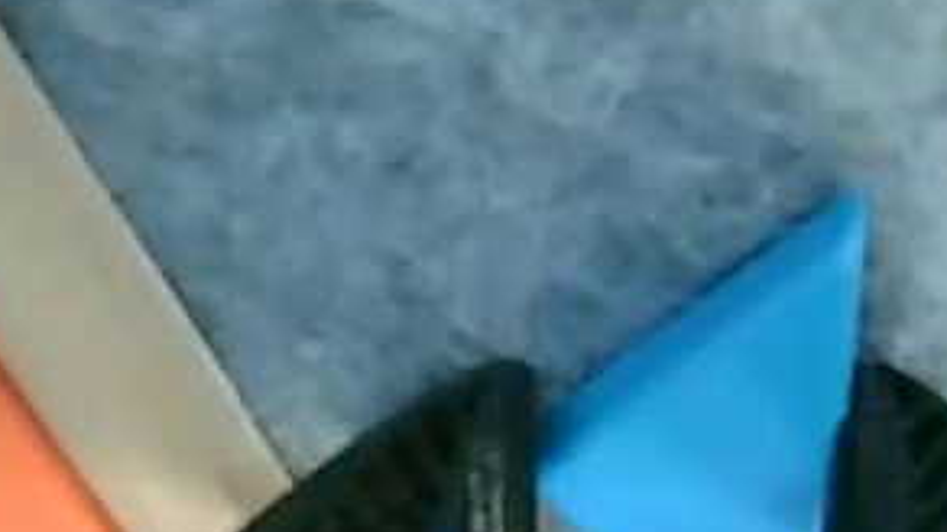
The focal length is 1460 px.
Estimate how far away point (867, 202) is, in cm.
10.9
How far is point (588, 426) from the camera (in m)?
0.111
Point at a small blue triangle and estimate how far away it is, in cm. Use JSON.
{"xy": [737, 364], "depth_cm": 10.7}
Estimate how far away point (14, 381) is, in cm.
10.8
